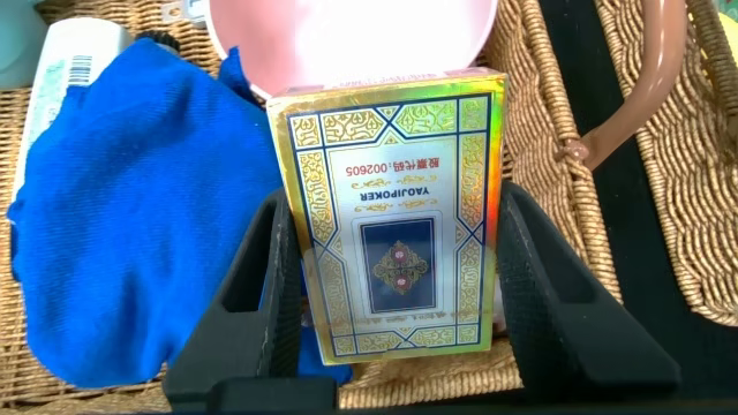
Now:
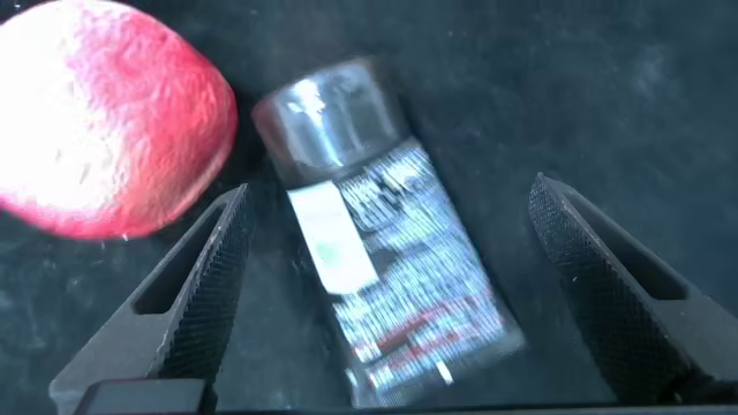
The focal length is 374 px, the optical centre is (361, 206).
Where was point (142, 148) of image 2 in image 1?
out of view
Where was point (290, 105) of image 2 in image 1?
out of view
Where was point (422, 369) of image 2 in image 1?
out of view
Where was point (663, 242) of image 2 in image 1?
out of view
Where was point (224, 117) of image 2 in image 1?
out of view
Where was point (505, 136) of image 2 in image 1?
out of view
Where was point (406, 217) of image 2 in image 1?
out of view
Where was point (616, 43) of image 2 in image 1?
out of view
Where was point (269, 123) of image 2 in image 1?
out of view
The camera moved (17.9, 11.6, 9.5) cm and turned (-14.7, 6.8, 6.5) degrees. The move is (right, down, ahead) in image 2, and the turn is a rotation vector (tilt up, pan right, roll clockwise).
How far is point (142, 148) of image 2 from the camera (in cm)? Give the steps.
In image 1: out of view, so can't triangulate
Depth by eye: about 10.2 cm
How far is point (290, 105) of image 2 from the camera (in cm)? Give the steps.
In image 1: out of view, so can't triangulate
Depth by eye: about 10.8 cm
